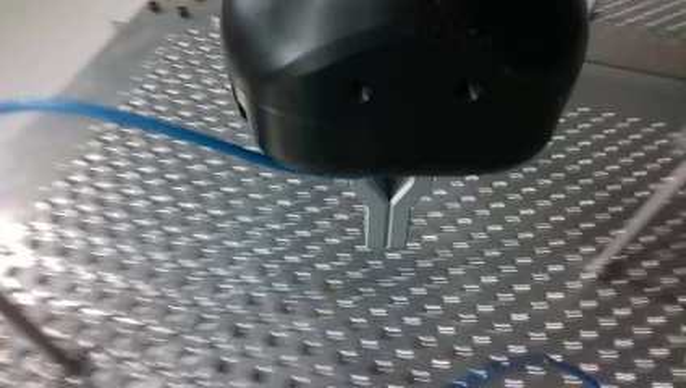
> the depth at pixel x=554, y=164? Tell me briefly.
0.364 m.
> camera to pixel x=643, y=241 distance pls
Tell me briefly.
Pixel x=643, y=241 sits about 0.324 m away.
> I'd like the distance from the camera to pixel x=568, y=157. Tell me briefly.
Maybe 0.369 m.
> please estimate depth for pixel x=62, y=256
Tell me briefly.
Its depth is about 0.295 m.
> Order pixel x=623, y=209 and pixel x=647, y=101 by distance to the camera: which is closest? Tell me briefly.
Pixel x=623, y=209 is the nearer one.
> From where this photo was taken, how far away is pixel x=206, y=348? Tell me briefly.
I'd say 0.267 m.
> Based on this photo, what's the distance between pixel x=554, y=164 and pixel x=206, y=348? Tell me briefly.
About 0.271 m, straight-line.
